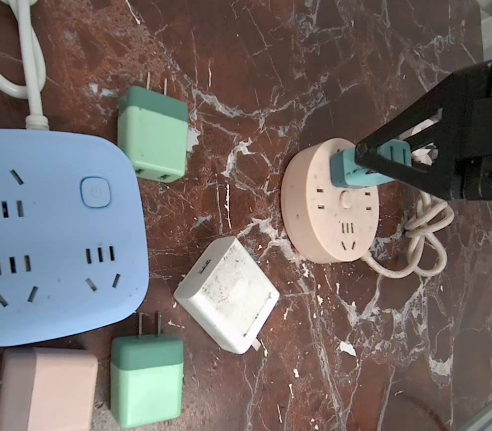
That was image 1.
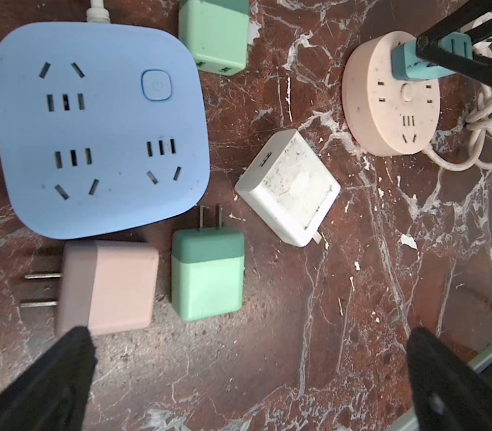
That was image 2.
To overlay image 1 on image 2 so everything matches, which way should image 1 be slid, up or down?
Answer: up
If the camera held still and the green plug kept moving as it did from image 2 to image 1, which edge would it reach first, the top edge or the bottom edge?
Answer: the bottom edge
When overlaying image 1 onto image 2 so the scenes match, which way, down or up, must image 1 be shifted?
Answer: up
